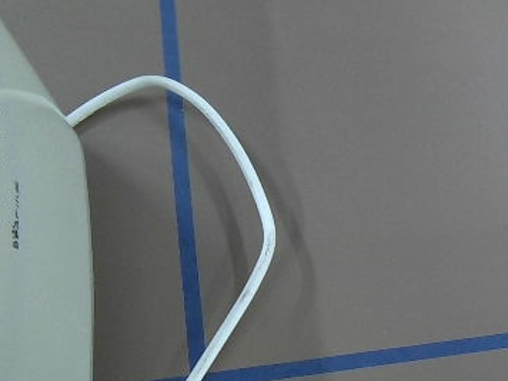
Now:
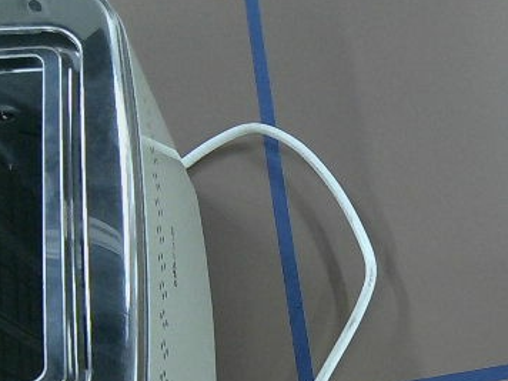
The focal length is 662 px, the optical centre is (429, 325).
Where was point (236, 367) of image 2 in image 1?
[120, 339]
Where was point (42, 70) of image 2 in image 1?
out of view
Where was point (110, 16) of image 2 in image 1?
out of view
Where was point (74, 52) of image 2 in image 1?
out of view
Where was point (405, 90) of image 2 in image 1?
[325, 47]
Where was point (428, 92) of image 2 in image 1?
[350, 50]
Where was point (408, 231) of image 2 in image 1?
[318, 200]
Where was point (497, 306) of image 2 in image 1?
[409, 282]
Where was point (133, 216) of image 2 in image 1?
out of view
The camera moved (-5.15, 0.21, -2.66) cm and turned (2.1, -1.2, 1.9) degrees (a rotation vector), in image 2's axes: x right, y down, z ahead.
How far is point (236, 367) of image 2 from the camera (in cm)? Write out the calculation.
Match in image 1: (120, 339)
Lens distortion: small
Without the rotation = (120, 339) rotated by (-2.1, 1.2, -1.9) degrees = (137, 373)
Disparity in x = 137 - 236 = -99 px
Pixels from centre = 137 - 429 = -292 px
Depth = (focal length * move right - pixels from centre * move ahead) / disparity = (662 * (-5.15) - (-292) * (-2.66)) / (-99) = (-3409.3 - 776.72) / (-99) = -4186.02 / (-99) = 42.3 cm
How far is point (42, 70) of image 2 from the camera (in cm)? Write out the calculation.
Match in image 1: out of view, so can't triangulate
Depth by eye: about 27.8 cm
